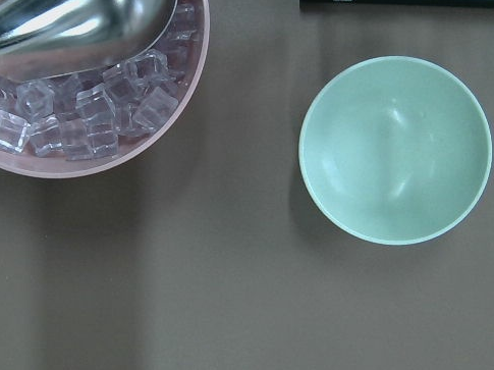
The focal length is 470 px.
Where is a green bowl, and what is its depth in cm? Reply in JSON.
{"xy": [395, 140], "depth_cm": 38.7}
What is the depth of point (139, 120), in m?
0.345
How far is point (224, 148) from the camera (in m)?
0.399
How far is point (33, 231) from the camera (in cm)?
40.3
